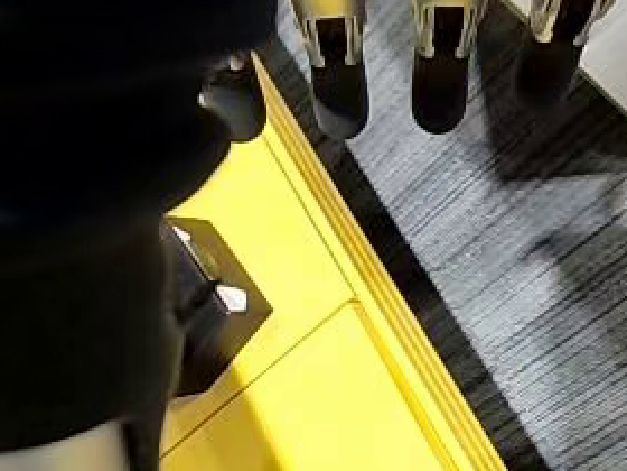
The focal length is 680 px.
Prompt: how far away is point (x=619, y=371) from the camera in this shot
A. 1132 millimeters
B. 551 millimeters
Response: B.

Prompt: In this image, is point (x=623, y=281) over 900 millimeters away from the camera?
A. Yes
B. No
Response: B.

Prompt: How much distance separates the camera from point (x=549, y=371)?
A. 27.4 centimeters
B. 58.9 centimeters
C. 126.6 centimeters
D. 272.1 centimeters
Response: B.

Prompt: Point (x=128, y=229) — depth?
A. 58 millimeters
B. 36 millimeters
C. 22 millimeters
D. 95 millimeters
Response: A.

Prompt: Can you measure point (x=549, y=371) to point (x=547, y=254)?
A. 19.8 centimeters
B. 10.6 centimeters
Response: B.

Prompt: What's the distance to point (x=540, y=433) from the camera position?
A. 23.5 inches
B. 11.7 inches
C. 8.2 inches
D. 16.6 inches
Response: A.

